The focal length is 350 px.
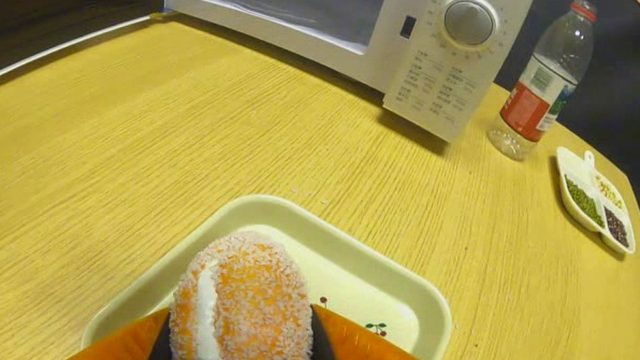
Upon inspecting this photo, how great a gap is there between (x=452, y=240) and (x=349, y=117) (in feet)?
0.529

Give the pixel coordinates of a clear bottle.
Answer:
(543, 78)

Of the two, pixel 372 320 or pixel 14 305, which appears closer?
pixel 14 305

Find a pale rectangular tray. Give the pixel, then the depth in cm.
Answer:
[398, 293], 19.9 cm

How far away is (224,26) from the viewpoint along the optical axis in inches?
14.32

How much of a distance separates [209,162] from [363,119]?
16.9 centimetres

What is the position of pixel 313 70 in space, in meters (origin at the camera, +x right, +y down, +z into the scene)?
(-0.004, -0.142, 0.379)

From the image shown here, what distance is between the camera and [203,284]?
11.1 centimetres

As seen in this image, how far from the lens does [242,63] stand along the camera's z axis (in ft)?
1.126

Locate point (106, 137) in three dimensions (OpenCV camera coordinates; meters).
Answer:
(-0.154, -0.036, 0.215)

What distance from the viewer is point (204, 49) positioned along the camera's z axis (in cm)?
34.4

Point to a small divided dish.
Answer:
(597,202)

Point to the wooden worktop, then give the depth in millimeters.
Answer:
[66,175], 181 millimeters

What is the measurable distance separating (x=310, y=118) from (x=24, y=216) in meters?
0.248

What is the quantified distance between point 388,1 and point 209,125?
214 millimetres

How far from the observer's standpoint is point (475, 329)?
0.664ft

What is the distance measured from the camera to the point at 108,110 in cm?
23.5

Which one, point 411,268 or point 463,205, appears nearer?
point 411,268

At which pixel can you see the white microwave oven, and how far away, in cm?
(463,36), 24.9 cm

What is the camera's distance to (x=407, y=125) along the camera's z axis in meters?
0.360

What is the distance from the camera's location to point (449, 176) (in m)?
0.318
